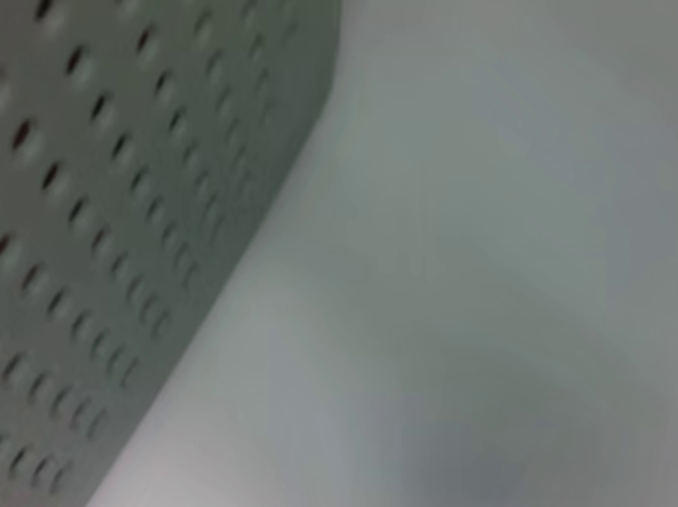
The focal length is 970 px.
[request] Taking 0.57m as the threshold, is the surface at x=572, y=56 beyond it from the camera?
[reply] no
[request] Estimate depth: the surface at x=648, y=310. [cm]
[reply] 20.9cm
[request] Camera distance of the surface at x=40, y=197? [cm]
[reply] 11.3cm
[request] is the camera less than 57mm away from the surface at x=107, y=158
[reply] no
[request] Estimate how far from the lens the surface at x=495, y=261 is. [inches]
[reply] 8.4in
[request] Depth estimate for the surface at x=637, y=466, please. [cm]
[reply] 19.8cm
